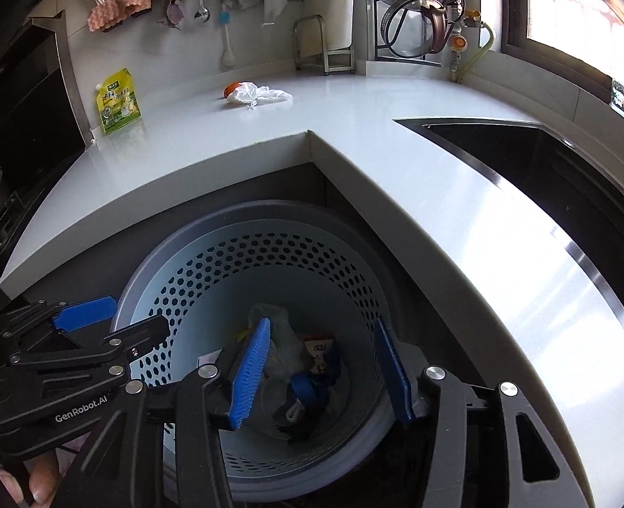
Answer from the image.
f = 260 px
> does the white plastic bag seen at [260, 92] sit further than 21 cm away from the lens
yes
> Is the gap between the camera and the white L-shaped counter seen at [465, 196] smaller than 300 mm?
yes
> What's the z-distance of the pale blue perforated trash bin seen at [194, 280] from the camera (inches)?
It's about 11.1 in away.
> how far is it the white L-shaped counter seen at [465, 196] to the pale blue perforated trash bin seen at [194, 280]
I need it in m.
About 0.287 m, straight-line.
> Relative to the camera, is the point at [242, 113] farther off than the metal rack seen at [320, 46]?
no
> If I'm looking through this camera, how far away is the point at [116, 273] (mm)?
247 mm, roughly.
